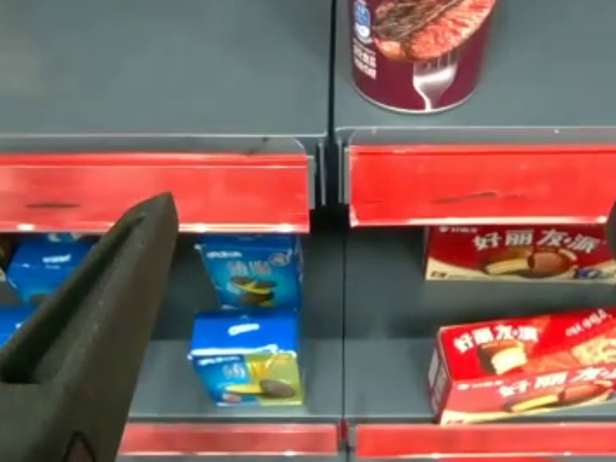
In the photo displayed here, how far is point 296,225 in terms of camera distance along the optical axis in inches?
10.40

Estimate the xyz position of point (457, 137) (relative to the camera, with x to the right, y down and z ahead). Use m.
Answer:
(0.069, -0.043, 0.254)

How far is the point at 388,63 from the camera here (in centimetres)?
24.4

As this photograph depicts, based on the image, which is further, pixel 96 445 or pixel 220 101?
pixel 220 101

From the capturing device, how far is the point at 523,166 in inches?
9.77

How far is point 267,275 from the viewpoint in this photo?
0.51 metres

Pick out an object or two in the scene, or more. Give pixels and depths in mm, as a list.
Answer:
- maroon chip can (429, 7): 222 mm
- red edge strip (585, 182): 247 mm

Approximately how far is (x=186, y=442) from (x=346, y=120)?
360mm

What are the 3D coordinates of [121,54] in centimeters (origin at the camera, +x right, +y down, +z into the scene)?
(-9.4, -9.0, 29.6)

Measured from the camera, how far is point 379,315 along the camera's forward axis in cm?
55.2

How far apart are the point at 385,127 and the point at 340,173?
0.03m

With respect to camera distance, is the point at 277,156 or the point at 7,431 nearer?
the point at 7,431

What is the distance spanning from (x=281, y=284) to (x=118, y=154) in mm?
272

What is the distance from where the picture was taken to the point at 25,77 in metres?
0.29

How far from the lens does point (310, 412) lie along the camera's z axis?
502 mm

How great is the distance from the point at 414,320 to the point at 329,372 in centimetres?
9.7

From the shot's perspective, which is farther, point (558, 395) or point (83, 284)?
point (558, 395)

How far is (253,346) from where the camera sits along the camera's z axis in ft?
1.45
